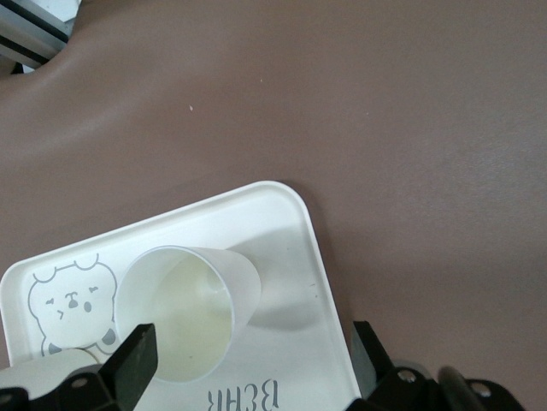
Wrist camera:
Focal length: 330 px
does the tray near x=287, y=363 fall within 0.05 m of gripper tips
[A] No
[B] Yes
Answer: A
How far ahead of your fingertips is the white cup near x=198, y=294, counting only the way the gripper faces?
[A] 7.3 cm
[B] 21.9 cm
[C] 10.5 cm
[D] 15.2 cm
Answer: C
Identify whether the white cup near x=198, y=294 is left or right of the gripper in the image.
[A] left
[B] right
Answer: A
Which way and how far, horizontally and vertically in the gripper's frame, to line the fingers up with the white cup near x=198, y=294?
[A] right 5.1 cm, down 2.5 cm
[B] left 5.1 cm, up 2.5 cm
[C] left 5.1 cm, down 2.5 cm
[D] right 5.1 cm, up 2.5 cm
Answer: C
